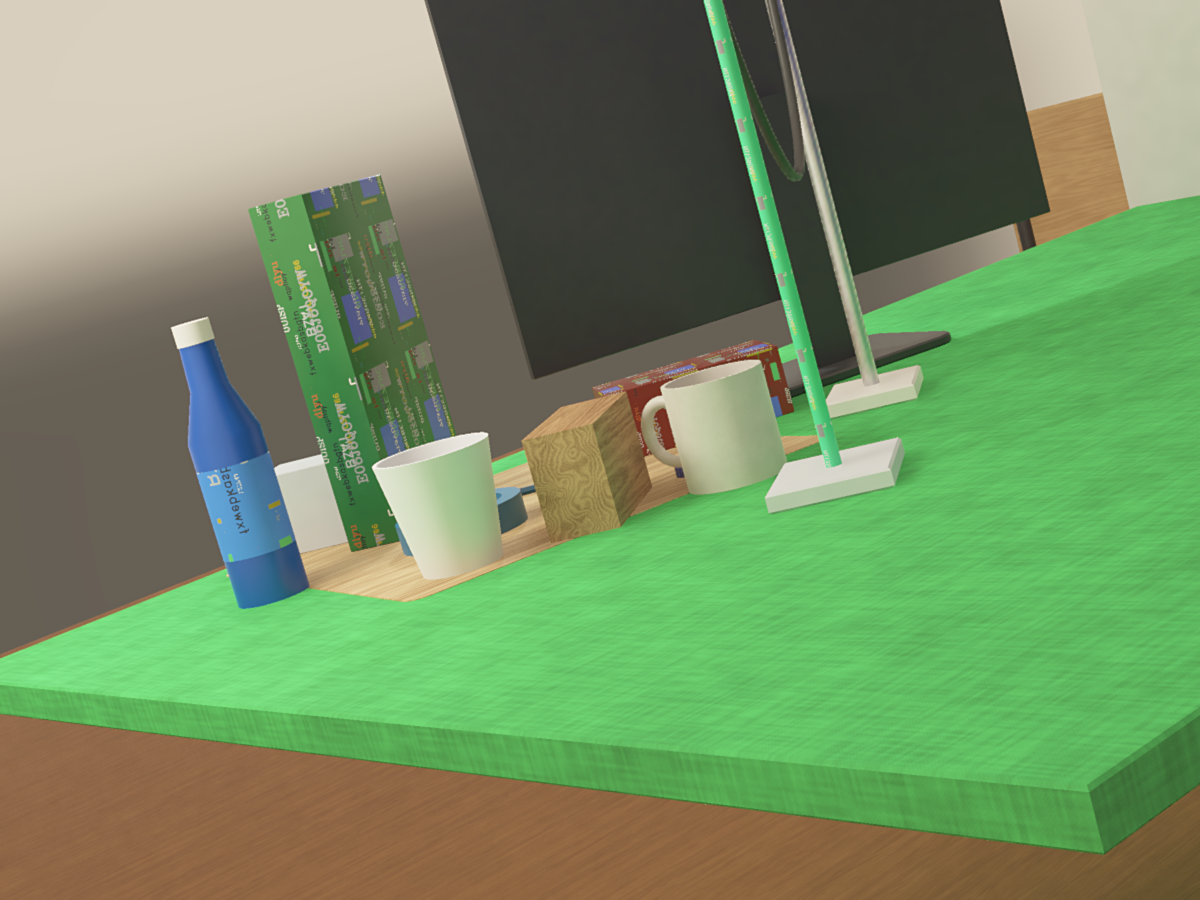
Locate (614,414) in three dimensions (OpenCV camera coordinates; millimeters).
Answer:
(11, -28, 1569)

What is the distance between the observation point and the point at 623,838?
300.4cm

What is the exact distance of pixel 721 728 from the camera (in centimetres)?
95.9

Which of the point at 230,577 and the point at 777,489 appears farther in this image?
the point at 230,577

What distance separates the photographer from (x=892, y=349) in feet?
6.44

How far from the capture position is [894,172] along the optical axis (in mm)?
2028

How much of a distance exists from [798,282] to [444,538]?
60.9 centimetres

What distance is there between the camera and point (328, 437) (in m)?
1.71

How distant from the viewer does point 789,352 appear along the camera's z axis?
2228 millimetres

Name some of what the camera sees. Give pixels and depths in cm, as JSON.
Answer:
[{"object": "monitor", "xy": [665, 173], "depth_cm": 192.8}, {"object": "box", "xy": [353, 341], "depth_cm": 170.0}]

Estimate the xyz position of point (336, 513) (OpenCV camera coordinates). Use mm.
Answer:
(-234, 56, 1775)

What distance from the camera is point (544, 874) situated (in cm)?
294.6

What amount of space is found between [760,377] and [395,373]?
0.39 m

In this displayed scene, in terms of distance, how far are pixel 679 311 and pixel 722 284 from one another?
54 mm

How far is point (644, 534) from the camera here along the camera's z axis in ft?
4.79

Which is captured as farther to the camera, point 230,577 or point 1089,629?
point 230,577

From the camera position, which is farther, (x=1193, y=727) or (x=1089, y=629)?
(x=1089, y=629)

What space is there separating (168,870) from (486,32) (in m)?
2.07
